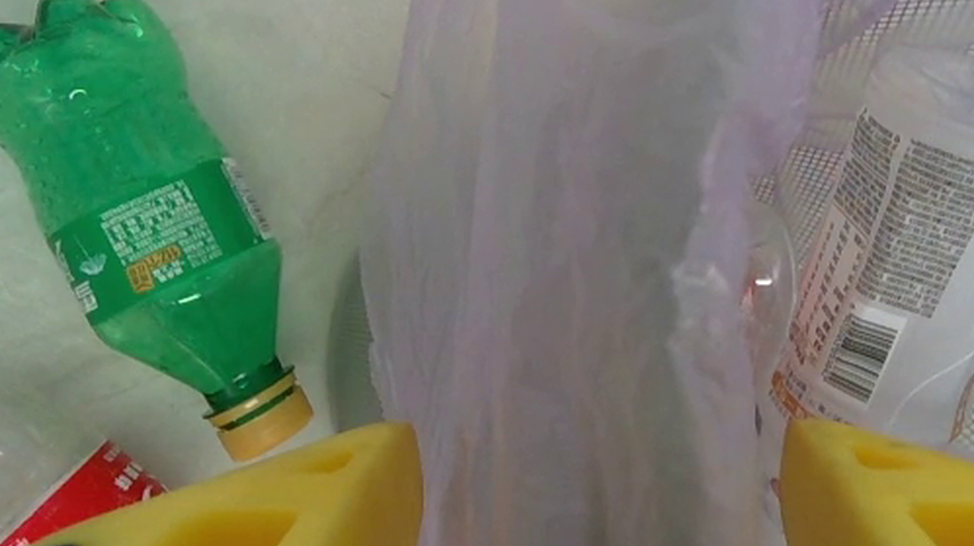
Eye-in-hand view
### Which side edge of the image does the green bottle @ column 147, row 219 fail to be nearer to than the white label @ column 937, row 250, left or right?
right

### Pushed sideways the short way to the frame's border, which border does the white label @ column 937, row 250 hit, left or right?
right

